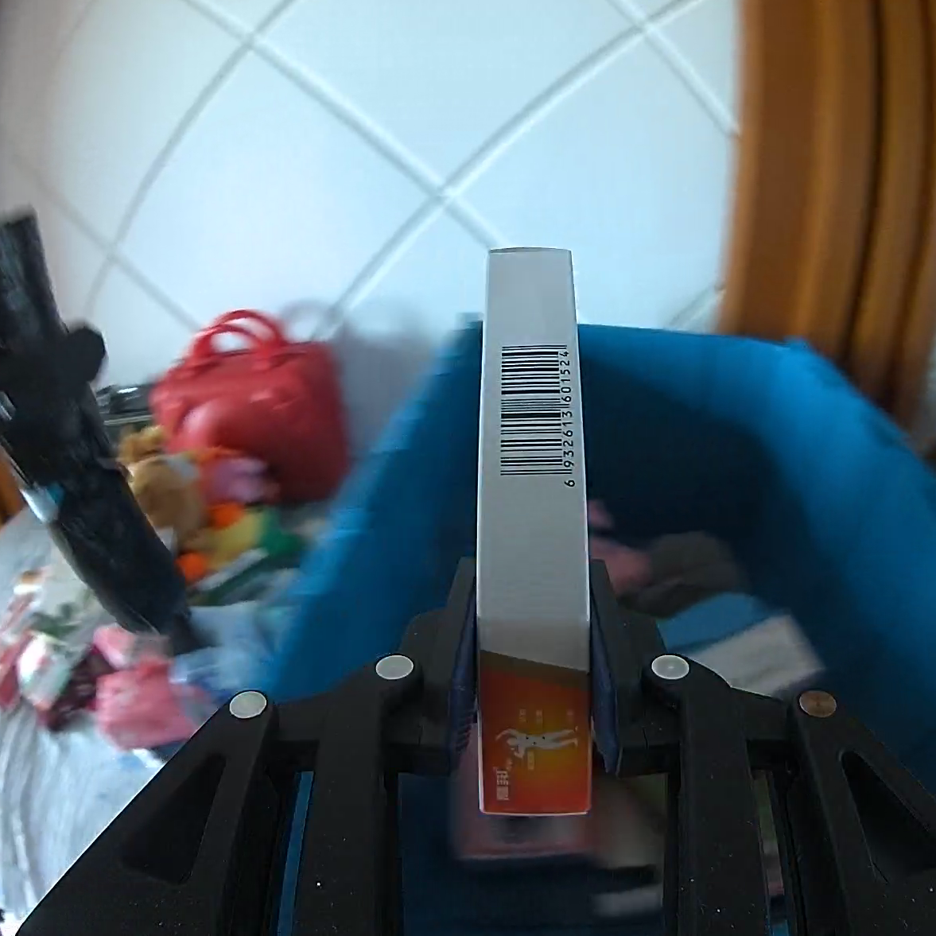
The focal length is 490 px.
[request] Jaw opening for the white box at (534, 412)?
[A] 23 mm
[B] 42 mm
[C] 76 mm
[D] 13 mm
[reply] A
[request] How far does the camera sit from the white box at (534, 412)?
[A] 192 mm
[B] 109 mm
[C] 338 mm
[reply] B
